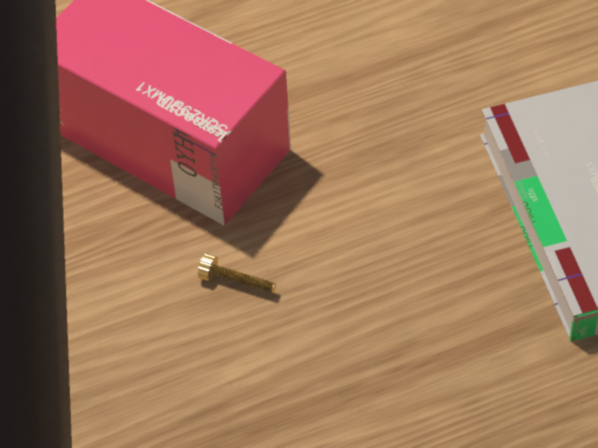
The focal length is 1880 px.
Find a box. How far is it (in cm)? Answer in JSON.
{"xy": [170, 103], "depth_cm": 101.7}
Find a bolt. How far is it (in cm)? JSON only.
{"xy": [214, 269], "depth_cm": 102.7}
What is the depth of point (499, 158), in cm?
106.4
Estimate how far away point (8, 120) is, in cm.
59.1
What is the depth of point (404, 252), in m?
1.041
